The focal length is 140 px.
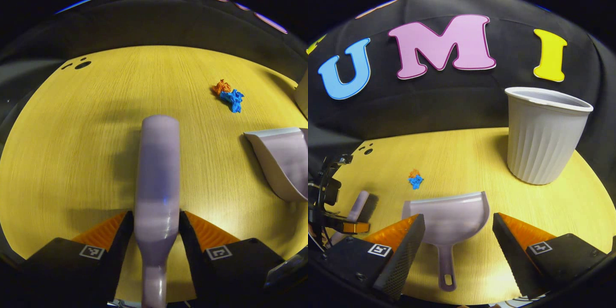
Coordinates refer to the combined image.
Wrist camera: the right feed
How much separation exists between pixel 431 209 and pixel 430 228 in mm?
57

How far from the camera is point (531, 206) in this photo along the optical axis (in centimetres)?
28.4

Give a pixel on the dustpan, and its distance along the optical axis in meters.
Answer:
(448, 218), 0.276 meters

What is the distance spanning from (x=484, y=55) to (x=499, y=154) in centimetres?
42.1

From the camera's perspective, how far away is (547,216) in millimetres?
252

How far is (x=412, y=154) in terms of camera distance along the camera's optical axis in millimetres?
501

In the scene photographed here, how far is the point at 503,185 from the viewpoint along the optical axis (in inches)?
13.87

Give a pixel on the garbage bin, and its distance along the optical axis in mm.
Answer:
(544,137), 243 mm

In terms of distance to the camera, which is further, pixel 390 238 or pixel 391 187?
pixel 391 187

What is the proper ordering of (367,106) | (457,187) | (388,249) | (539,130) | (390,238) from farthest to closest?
1. (367,106)
2. (457,187)
3. (539,130)
4. (390,238)
5. (388,249)

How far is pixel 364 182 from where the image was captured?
0.385 metres

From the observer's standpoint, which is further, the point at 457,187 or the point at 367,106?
the point at 367,106

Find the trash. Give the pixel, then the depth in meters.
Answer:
[415, 178], 0.369 meters

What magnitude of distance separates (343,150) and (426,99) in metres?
0.592

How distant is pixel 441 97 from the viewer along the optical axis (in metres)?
0.494

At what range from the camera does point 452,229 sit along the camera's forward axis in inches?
9.90

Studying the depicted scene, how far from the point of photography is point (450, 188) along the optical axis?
0.357 metres

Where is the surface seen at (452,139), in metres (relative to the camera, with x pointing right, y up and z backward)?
(-0.038, 0.068, -0.568)

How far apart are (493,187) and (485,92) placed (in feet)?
1.302

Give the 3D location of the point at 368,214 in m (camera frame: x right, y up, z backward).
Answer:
(-0.260, -0.190, -0.282)
